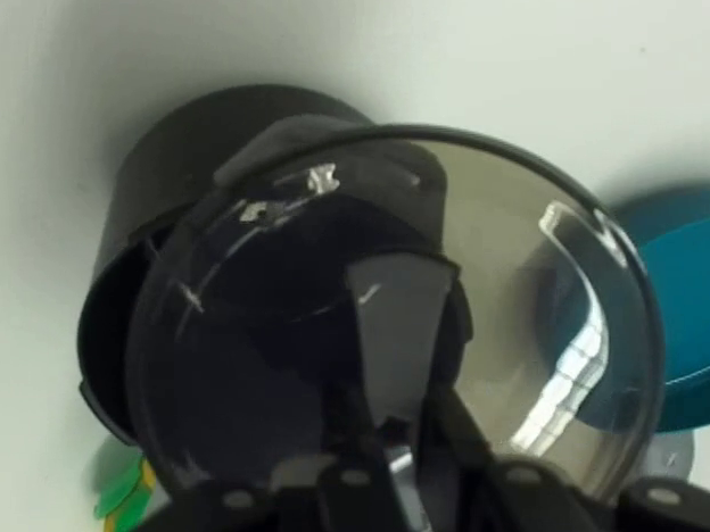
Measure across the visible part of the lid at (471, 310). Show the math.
True size ≈ 10.4 cm
Edges: (138, 302), (655, 315)
Size in the image = √((655 − 138)² + (315 − 302)²) = 517 px
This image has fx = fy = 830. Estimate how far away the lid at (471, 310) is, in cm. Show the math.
Distance = focal length × true size / size in the image = 830 × 10.4 / 517 = 16.7 cm
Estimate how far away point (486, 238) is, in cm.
16.2
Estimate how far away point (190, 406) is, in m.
0.181
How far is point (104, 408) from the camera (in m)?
0.256
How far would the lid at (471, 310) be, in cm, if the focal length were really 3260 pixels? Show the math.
Distance = focal length × true size / size in the image = 3260 × 10.4 / 517 = 65.6 cm
